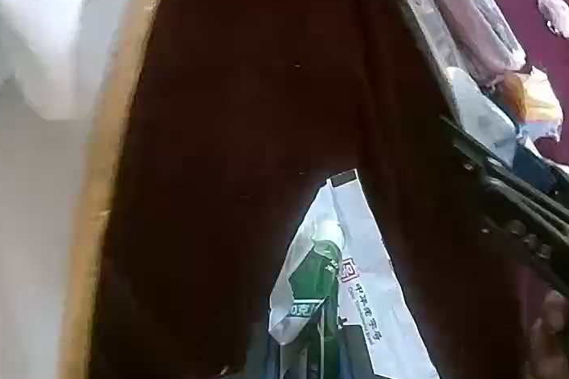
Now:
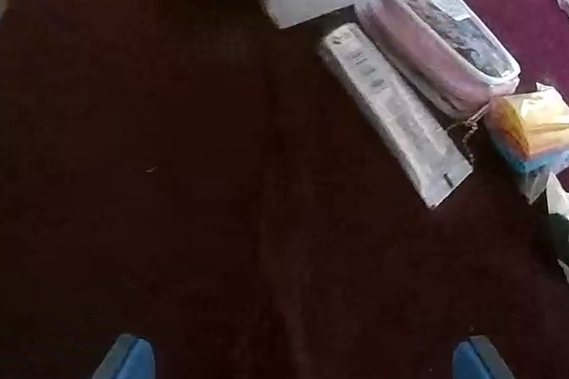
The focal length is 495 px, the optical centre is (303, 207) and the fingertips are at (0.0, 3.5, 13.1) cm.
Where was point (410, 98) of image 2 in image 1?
[458, 58]
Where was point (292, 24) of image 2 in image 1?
out of view
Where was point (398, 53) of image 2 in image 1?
[447, 22]
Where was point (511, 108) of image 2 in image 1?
[520, 83]
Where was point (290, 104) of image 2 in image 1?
[383, 41]
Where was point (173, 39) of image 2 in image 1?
out of view
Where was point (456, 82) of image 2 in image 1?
[489, 54]
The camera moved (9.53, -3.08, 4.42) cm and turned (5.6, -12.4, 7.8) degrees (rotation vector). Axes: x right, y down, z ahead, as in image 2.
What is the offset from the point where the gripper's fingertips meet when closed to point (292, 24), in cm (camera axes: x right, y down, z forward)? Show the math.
In image 1: out of view, so can't triangulate
Depth by eye ≈ 22.1 cm
Right of the camera ≈ -0.5 cm
Down from the camera ≈ -8.6 cm
Offset = (right, down, depth) - fingertips = (-0.5, -8.6, 22.1) - (0.0, 3.5, 13.1) = (-0.5, -12.1, 9.0) cm
Would the fingertips close on that exact spot? no
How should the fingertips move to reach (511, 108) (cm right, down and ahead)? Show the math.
In image 1: (520, 83)
Lens distortion: too large to triangulate
Depth by eye ≈ 23.6 cm
Right of the camera ≈ 10.7 cm
Down from the camera ≈ -5.1 cm
Offset = (right, down, depth) - fingertips = (10.7, -5.1, 23.6) - (0.0, 3.5, 13.1) = (10.7, -8.6, 10.5) cm
Would the fingertips close on that exact spot? no
